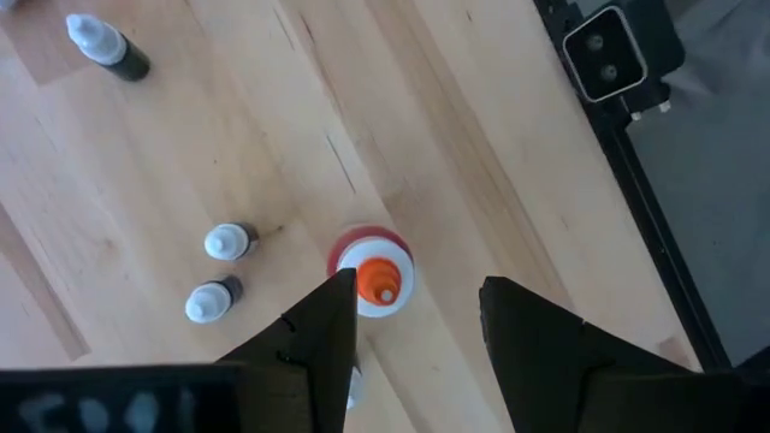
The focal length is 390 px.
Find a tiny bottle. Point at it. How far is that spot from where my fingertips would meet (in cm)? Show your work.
Where the fingertips would meet: at (424, 288), depth ≈ 11.0 cm
Tiny bottle: at (102, 42), depth ≈ 17.3 cm
Forward = object depth − fingertip depth = 17.3 − 11.0 = 6.3 cm
Right of the fingertips ≈ -13.8 cm
Down from the fingertips ≈ -9.9 cm
Distance = √(forward² + right² + down²) = √(6.3² + (-13.8)² + (-9.9)²) = 18.1 cm
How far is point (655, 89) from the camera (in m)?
0.20
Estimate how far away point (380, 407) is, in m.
0.23
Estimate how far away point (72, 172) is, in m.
0.20
